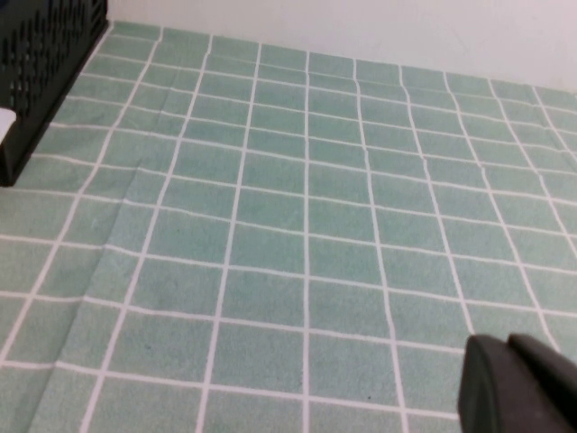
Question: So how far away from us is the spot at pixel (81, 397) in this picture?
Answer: 9.5 in

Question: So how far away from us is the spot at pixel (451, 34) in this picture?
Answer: 21.2 in

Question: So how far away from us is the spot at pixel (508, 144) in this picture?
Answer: 18.9 in

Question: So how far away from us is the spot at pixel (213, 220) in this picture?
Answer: 13.4 in

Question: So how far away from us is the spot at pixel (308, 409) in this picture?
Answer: 10.2 in

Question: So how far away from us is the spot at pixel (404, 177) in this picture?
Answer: 16.3 in

